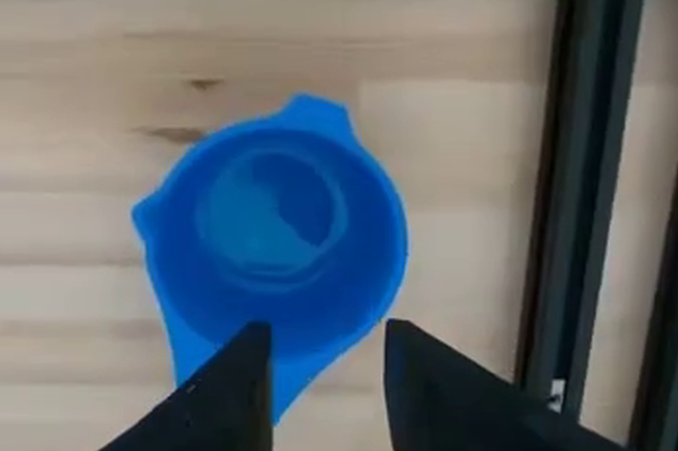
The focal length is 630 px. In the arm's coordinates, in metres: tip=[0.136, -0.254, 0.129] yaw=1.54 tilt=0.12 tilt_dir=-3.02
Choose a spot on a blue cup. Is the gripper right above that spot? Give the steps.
Blue cup: pixel (268, 221)
Going straight down, the gripper lands at: (305, 195)
Gap right in the image ~ -0.015 m
Gap up in the image ~ -0.010 m
Image right, in the arm's axes = (cos(yaw), sin(yaw)) = (cos(1.54), sin(1.54)) = (0.031, 1.000)
Image up, in the arm's axes = (-sin(yaw), cos(yaw)) = (-1.000, 0.031)
Move = gap right * image right + gap up * image up = -0.015 * (0.031, 1.000) + (-0.010) * (-1.000, 0.031) = (0.010, -0.015) m
New position = tip + move = (0.136, -0.254) + (0.010, -0.015) = (0.146, -0.269) m
Distance to move = sqrt(0.010**2 + (-0.015)**2) = 0.018 m
Lined up (within 0.02 m)? 0.018 < 0.02, so yes
